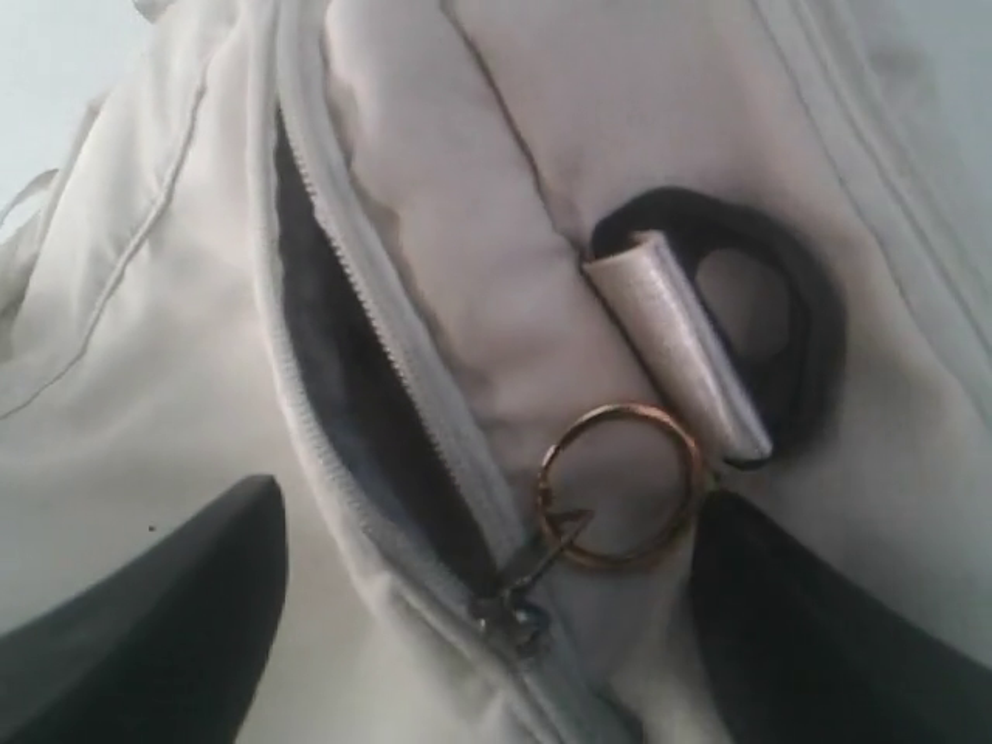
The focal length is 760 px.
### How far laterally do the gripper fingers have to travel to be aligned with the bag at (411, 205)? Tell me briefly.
Estimate: 1.2 centimetres to the left.

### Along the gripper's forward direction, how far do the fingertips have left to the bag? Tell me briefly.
Approximately 2.1 centimetres.

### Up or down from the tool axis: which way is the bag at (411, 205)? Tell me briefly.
Shift up.

